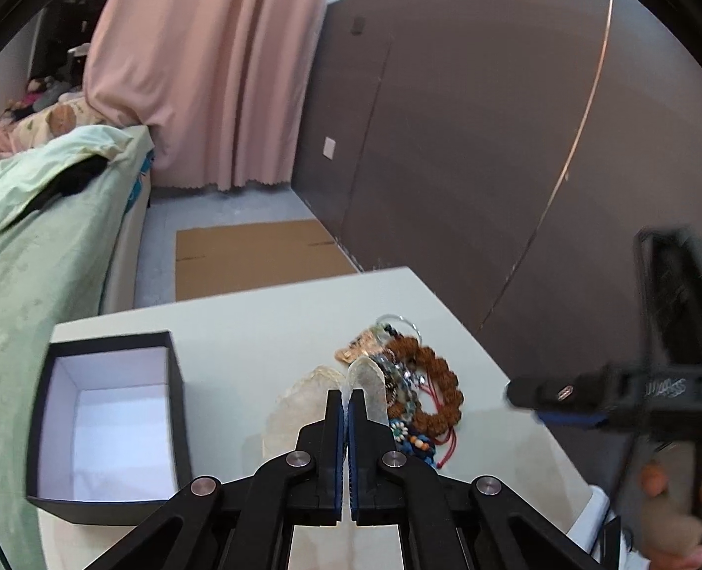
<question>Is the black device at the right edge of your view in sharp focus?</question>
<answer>No, it looks blurry.</answer>
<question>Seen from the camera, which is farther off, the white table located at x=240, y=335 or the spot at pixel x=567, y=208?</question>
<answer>spot at pixel x=567, y=208</answer>
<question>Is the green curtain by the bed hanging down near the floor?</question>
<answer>The curtain hangs down near the floor, but it is pink rather than green.</answer>
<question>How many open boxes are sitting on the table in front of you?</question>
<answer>There is one open box on the table.</answer>
